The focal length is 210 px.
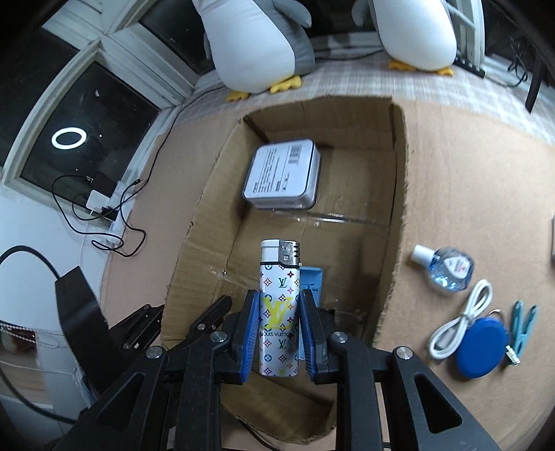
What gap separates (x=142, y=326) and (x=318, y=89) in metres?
0.375

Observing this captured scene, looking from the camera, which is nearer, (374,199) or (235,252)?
(374,199)

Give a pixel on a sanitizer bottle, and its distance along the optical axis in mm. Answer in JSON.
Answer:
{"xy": [447, 267], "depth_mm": 122}

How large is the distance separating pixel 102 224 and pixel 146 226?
0.176 meters

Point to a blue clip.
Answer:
[520,323]

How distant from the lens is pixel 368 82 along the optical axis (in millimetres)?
222

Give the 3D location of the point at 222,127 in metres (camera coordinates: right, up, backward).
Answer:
(-0.097, 0.197, -0.326)

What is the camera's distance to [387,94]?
20.3 cm

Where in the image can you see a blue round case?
(482, 347)

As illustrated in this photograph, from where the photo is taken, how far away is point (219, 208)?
211 mm

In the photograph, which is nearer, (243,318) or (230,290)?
(243,318)

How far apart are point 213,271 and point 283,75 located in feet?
1.032

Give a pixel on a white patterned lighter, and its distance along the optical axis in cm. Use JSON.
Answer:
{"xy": [279, 312], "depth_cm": 11.2}

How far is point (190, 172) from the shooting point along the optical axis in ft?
1.081

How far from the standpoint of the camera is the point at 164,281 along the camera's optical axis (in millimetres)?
283

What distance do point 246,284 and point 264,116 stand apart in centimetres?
17.8

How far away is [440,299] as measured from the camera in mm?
131

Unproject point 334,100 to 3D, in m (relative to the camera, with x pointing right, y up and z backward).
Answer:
(0.049, 0.123, -0.154)

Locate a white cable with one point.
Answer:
(458,323)

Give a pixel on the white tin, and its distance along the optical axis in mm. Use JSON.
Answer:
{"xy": [283, 173], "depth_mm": 192}

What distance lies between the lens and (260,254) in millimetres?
214

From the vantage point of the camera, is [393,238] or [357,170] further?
[357,170]

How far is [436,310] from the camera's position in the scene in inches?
5.12
